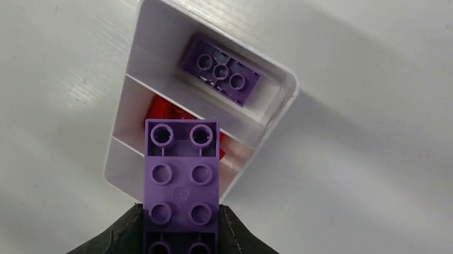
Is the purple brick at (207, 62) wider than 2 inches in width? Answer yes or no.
no
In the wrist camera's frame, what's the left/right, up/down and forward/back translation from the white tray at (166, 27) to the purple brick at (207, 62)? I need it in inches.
1.2 inches right, 0.0 inches down, 2.7 inches forward
